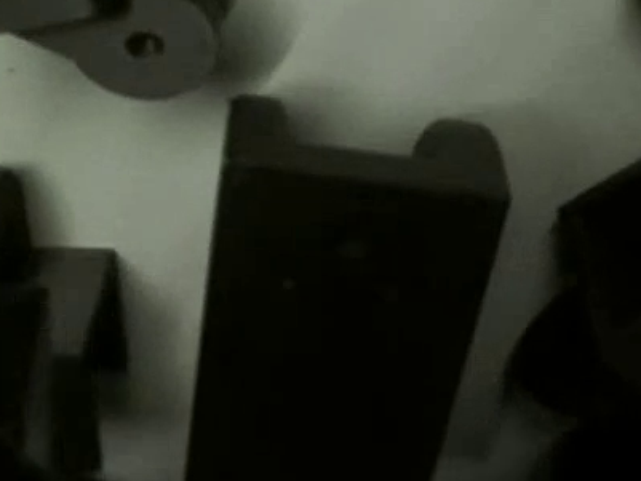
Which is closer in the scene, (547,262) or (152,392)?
(547,262)

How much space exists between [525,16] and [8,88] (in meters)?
0.099

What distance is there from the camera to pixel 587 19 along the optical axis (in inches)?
8.56

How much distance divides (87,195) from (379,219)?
7.5 cm

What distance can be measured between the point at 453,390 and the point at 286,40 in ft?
0.230

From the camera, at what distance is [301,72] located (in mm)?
224

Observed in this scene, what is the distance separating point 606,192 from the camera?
0.742 ft

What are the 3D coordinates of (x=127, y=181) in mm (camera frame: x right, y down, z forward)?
(-40, -12, 237)

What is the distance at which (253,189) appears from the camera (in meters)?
0.189

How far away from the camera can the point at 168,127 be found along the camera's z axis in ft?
0.755

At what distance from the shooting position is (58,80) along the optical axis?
225mm

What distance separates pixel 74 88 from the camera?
225mm

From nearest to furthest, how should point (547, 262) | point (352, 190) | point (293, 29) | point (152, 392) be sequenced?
1. point (352, 190)
2. point (293, 29)
3. point (547, 262)
4. point (152, 392)

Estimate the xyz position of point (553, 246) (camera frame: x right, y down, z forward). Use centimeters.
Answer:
(4.6, 0.1, 24.6)

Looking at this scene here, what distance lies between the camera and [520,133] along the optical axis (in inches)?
9.10

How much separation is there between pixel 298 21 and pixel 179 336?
3.16 inches
